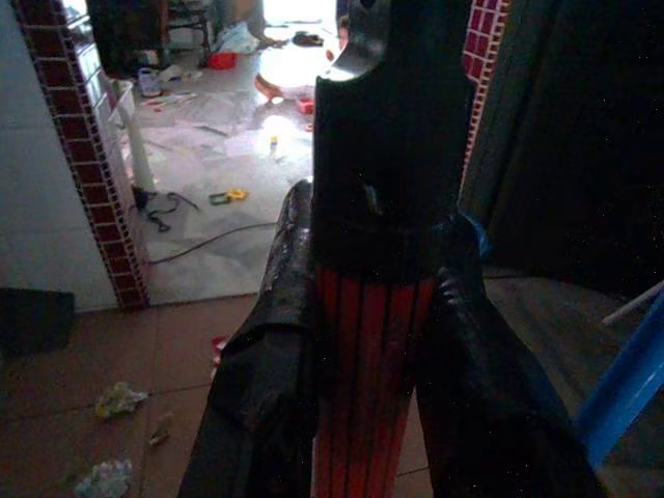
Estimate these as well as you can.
Given point (x=75, y=477) and point (x=111, y=216), return the one closer to the camera.

Point (x=75, y=477)

What's the length of the vector from point (x=111, y=216) to point (x=32, y=57)?

Approx. 339 millimetres

How far back from the lens is point (x=98, y=479)?

Approx. 770 millimetres

